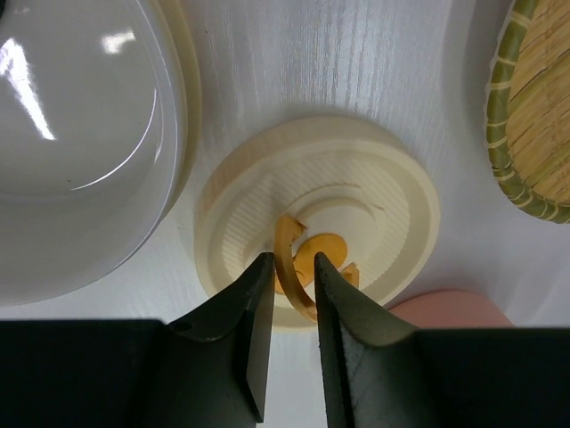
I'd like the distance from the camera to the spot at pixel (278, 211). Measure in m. 0.144 metres
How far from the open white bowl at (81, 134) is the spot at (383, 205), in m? 0.120 metres
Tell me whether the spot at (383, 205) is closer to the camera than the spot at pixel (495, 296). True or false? true
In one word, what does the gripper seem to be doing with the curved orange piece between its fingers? Grasping
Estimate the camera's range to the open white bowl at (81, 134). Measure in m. 0.116 metres
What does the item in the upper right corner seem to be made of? Woven bamboo or wicker
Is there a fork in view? No, there is no fork in view.
